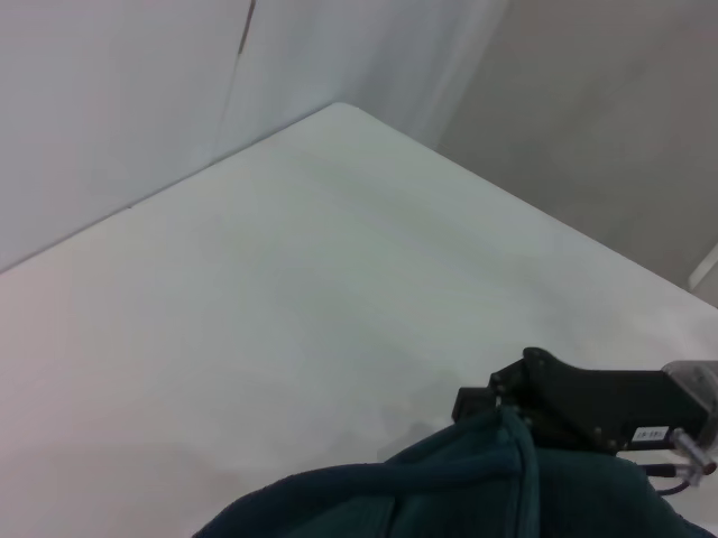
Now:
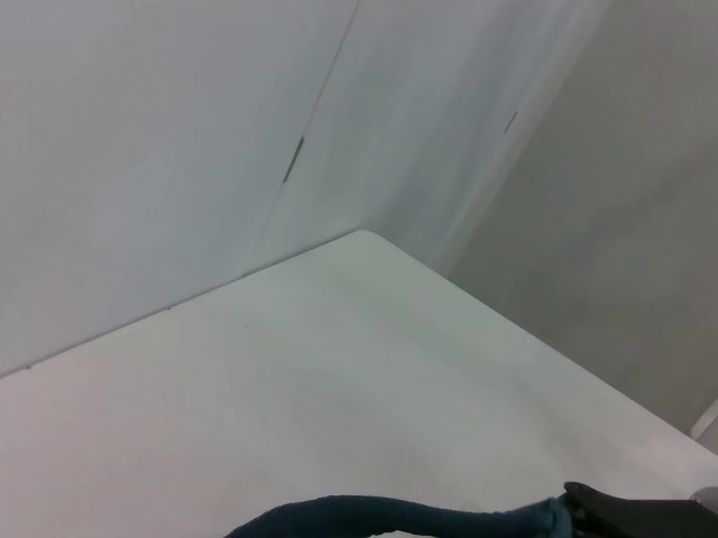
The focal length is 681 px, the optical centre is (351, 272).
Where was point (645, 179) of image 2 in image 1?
[640, 23]
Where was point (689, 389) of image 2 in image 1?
[686, 240]
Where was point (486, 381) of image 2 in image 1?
[476, 254]
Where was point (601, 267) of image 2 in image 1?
[595, 122]
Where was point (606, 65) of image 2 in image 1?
out of view
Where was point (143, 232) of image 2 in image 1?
[80, 124]
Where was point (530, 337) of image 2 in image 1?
[521, 204]
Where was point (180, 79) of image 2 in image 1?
out of view
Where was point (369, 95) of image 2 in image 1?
out of view
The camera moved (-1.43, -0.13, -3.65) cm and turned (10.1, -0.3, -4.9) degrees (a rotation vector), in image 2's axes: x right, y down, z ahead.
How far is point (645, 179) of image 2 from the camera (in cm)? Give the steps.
Same point in image 1: (640, 23)
Lens distortion: small
Corrected for the turn = (640, 23) rotated by (-10.1, 0.3, 4.9) degrees = (646, 176)
Shift in y = 176 - 179 = -3 px, too small to triangulate
Depth by eye ~ 151.3 cm
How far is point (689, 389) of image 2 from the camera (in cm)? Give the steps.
Same point in image 1: (686, 240)
Lens distortion: small
Corrected for the turn = (686, 240) rotated by (-10.1, 0.3, 4.9) degrees = (691, 390)
Shift in x = 691 - 689 = 2 px, too small to triangulate
Depth by eye ~ 161.0 cm
